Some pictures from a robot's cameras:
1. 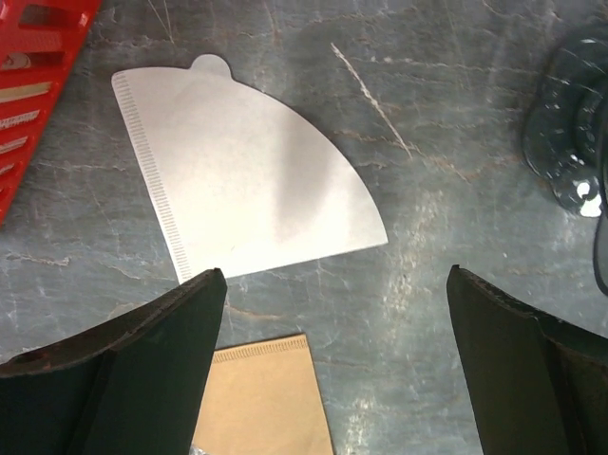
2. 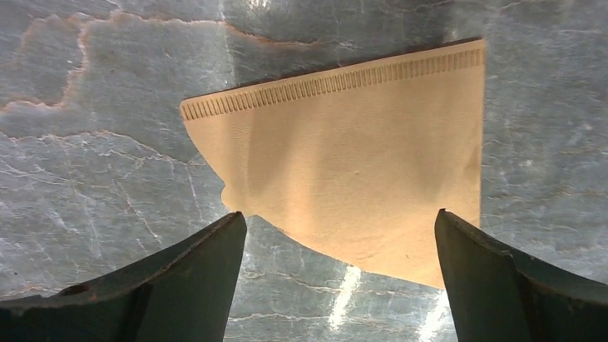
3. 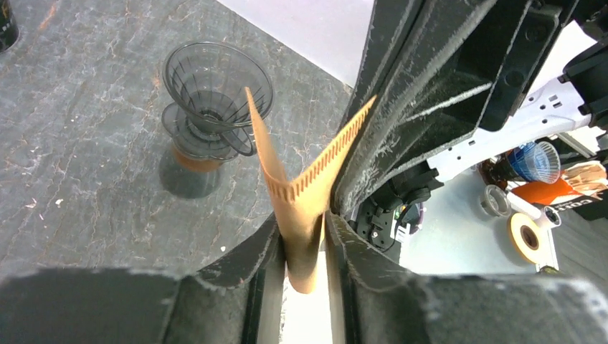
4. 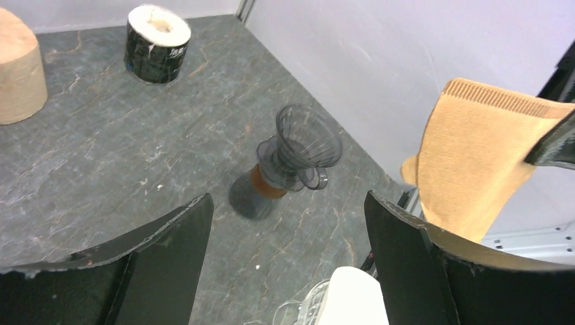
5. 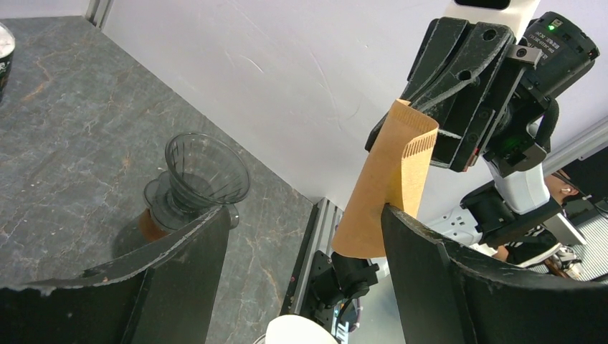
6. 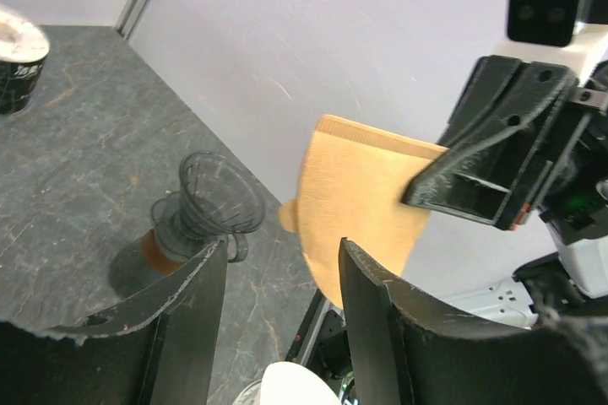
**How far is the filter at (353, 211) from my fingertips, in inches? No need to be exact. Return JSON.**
{"answer_in": 3}

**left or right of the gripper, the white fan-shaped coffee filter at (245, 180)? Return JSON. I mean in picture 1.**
{"answer": "left"}

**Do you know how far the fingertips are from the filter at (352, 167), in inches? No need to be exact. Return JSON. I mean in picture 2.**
{"answer_in": 1}

